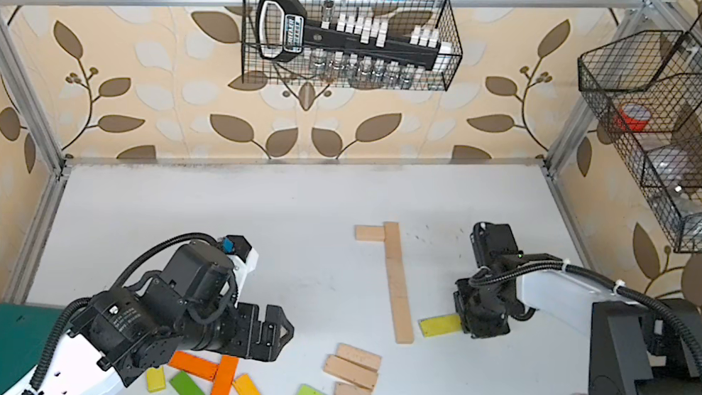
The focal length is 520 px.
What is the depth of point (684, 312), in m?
0.50
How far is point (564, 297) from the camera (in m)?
0.61
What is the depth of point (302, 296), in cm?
101.5
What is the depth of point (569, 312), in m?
0.60
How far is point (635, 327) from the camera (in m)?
0.50
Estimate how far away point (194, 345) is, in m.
0.58
